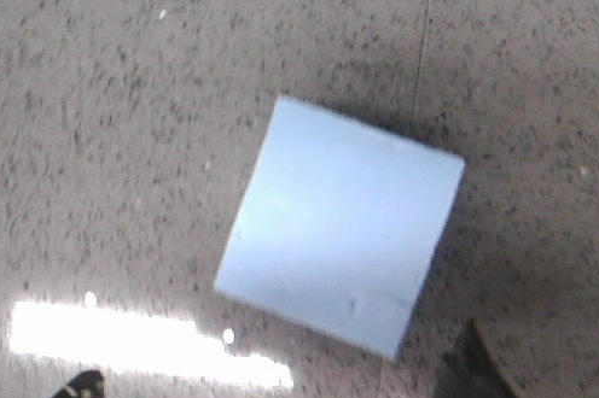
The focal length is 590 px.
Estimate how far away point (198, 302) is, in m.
0.240
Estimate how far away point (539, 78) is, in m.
0.232
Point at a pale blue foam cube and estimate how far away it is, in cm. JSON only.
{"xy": [343, 212], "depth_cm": 18.0}
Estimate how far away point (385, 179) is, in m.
0.179
